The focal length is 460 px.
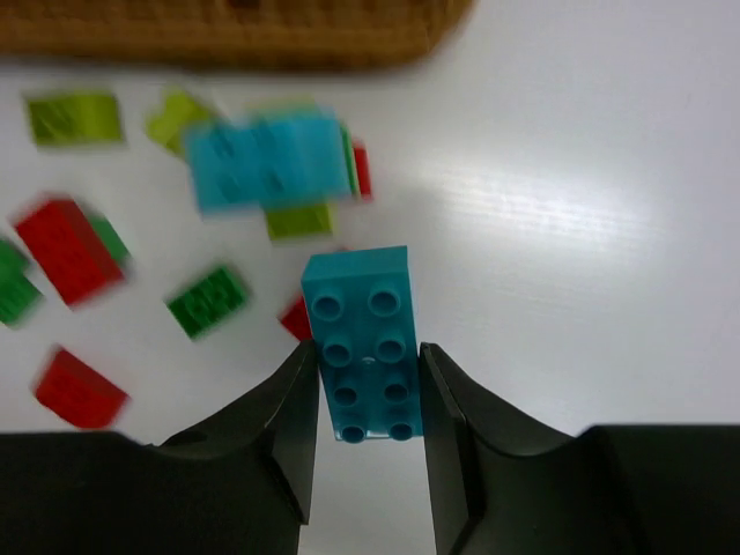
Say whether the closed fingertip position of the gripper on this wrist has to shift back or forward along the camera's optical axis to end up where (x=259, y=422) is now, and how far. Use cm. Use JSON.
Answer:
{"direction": "back", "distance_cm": 6.8}

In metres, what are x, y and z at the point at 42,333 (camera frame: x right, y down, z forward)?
(-0.241, 0.036, 0.323)

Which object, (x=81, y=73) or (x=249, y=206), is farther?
(x=81, y=73)

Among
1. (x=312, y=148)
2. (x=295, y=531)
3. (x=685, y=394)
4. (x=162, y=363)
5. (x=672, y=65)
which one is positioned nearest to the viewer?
(x=295, y=531)

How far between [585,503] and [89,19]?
289 millimetres

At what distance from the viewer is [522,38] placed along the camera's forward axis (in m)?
0.262

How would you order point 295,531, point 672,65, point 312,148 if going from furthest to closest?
point 672,65 → point 312,148 → point 295,531

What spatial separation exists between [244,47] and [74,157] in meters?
0.161

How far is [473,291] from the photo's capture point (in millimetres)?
289

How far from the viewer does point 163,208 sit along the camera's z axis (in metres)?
0.299

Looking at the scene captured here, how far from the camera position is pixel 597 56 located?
0.260 metres

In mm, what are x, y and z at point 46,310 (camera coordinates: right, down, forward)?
(-235, 19, 319)

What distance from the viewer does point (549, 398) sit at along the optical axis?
0.972 feet

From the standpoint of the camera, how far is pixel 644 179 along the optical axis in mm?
269

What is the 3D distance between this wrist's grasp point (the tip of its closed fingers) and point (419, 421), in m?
0.029

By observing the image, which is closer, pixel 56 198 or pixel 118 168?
pixel 56 198

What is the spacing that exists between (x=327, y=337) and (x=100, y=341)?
0.844 feet

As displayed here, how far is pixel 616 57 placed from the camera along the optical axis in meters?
0.259

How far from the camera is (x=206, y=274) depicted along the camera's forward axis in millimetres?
285

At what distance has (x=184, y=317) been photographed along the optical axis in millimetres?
289

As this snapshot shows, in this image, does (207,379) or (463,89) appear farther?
(207,379)

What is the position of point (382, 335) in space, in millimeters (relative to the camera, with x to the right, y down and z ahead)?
(1, 16, 137)

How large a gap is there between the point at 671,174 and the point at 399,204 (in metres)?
0.162

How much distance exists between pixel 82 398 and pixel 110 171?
15.6 cm

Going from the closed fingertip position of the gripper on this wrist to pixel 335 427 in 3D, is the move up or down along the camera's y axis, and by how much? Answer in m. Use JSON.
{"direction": "down", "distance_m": 0.027}

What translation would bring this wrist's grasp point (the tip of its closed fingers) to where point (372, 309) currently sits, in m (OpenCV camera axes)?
(0.001, -0.014, -0.018)

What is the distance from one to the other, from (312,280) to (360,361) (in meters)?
0.030
